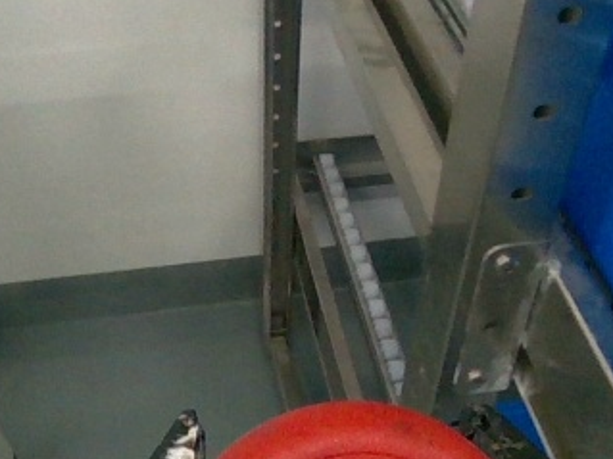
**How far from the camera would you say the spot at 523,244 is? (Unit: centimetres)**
Approx. 45.3 cm

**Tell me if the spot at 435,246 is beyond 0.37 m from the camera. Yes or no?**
Yes

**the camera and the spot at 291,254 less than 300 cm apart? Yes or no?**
Yes

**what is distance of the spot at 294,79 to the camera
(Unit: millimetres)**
Approx. 1030 mm

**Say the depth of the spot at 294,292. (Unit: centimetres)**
Approx. 129.5 cm

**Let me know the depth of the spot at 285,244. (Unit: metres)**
Approx. 1.202 m

